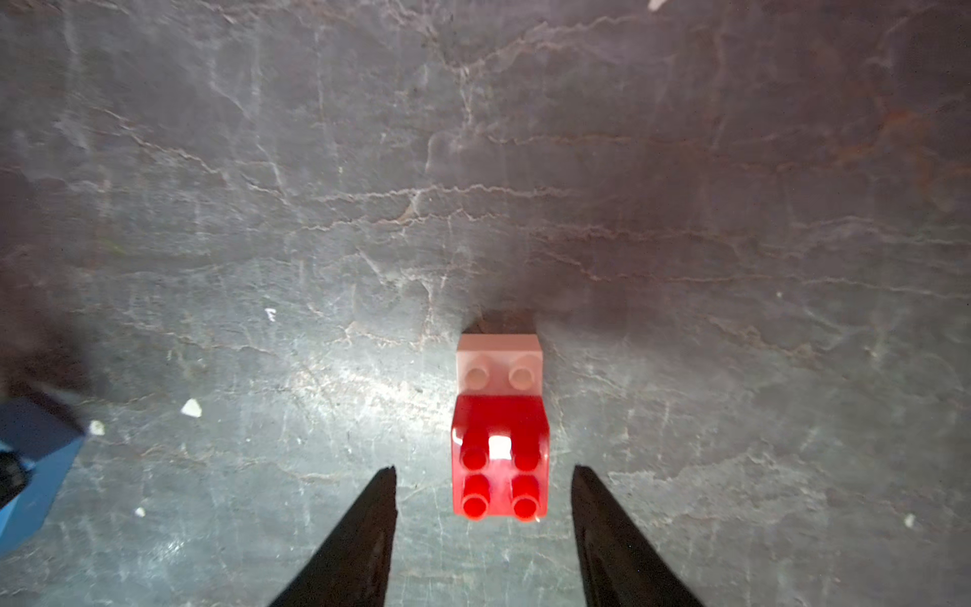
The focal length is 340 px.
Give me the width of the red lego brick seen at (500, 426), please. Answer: 31 mm
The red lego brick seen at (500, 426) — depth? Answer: I'd say 111 mm.
